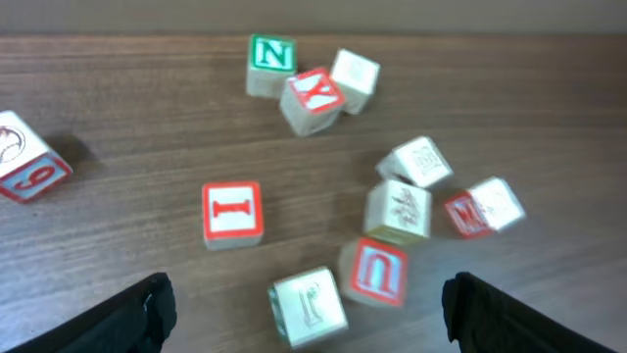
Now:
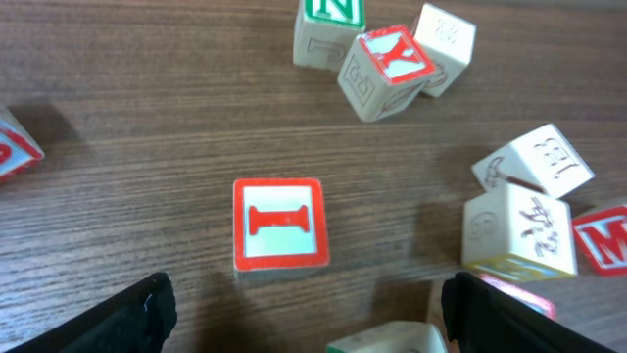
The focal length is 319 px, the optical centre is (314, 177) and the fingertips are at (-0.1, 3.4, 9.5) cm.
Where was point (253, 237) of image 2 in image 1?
[216, 220]
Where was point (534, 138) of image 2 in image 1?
[412, 147]
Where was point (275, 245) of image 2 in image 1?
[230, 224]
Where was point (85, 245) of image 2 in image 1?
[106, 230]
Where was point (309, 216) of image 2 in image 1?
[250, 206]
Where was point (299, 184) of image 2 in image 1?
[244, 185]
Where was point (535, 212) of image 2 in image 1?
[404, 198]
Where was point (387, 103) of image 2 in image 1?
[313, 124]
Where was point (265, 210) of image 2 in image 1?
[223, 203]
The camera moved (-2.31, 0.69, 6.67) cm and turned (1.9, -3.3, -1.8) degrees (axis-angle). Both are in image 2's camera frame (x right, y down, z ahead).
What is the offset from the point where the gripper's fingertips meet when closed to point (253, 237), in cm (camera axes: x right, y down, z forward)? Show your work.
In image 1: (216, 220)
Lens distortion: small
Without the rotation = (216, 220) rotated by (-1.9, 3.3, 1.8) degrees = (234, 227)
Parallax in x = 234 - 253 = -19 px
Pixels from centre = 234 - 314 = -80 px
Depth = (focal length * move right - pixels from centre * move ahead) / parallax = (319 * (-2.31) - (-80) * 6.67) / (-19) = (-736.89 - (-533.6)) / (-19) = -203.29 / (-19) = 10.7 cm
Right of the camera = (x - centre x) * depth / focal length = (253 - 314) * 10.7 / 319 = -2.0 cm
Down from the camera = (y - centre y) * depth / focal length = (237 - 177) * 10.7 / 319 = 2.0 cm
From the fingertips = (right, down, depth) - fingertips = (-2.0, 2.0, 10.7) - (-0.1, 3.4, 9.5) = (-1.9, -1.4, 1.2) cm
Would the fingertips close on that exact spot? no
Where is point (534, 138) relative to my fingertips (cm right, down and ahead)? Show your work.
In image 1: (412, 147)
Lens distortion: small
Without the rotation = (412, 147) rotated by (-1.9, 3.3, 1.8) degrees = (433, 161)
Parallax in x = 433 - 534 = -101 px
Pixels from centre = 433 - 314 = 119 px
Depth = (focal length * move right - pixels from centre * move ahead) / parallax = (319 * (-2.31) - 119 * 6.67) / (-101) = (-736.89 - 793.73) / (-101) = -1530.62 / (-101) = 15.2 cm
Right of the camera = (x - centre x) * depth / focal length = (534 - 314) * 15.2 / 319 = 10.5 cm
Down from the camera = (y - centre y) * depth / focal length = (138 - 177) * 15.2 / 319 = -1.9 cm
From the fingertips = (right, down, depth) - fingertips = (10.5, -1.9, 15.2) - (-0.1, 3.4, 9.5) = (10.6, -5.3, 5.7) cm
Would the fingertips close on that exact spot? no
